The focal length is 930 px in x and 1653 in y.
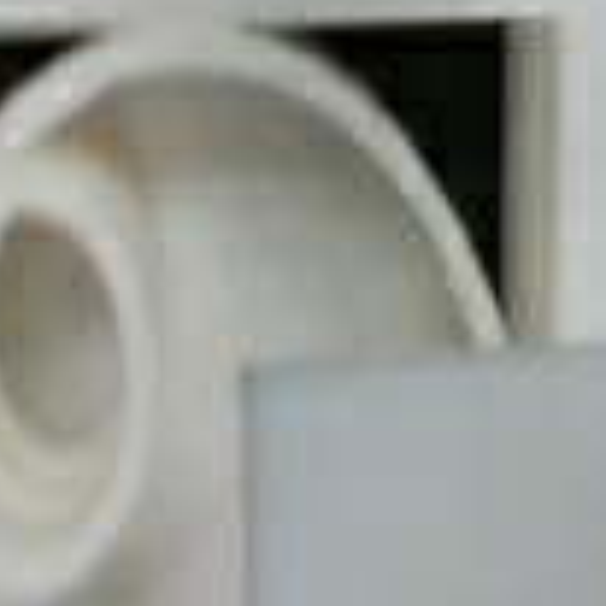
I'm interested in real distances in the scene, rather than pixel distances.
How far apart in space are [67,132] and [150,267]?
0.058ft

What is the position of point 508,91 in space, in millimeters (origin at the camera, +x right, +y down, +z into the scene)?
(35, -20, 153)

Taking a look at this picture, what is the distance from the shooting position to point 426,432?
7.9 centimetres

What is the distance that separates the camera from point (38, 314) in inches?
5.96

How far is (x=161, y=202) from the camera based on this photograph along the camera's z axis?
0.150 metres

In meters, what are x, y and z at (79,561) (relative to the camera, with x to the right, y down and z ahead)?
(-0.033, 0.022, 0.146)

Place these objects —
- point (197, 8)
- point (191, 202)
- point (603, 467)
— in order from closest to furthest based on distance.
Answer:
point (603, 467) → point (197, 8) → point (191, 202)

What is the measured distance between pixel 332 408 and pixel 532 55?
0.073 meters

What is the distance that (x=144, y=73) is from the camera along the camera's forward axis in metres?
0.127

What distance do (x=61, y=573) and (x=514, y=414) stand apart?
0.088m

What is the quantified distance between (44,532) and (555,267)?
0.265 feet

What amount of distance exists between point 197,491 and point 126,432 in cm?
1.3

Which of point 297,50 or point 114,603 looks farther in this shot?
point 114,603

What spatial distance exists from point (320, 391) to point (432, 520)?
0.037 feet

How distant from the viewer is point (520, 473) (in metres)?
0.078

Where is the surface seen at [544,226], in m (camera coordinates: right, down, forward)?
(0.036, -0.006, 0.136)

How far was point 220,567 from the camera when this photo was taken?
157 millimetres

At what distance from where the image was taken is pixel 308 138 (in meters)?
0.146

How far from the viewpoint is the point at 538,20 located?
134mm

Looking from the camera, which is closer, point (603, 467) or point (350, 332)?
point (603, 467)

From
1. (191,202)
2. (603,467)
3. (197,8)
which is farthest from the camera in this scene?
(191,202)

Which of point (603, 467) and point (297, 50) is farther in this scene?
point (297, 50)

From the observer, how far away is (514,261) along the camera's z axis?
148 millimetres
